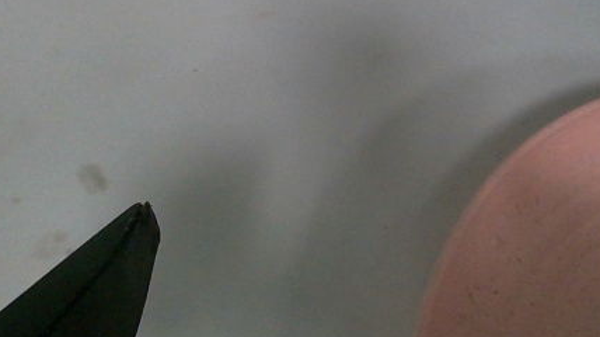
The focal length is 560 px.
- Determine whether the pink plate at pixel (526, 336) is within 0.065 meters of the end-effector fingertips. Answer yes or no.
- No
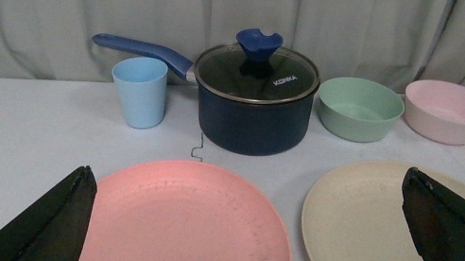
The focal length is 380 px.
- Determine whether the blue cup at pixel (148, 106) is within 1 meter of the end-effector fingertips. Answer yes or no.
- Yes
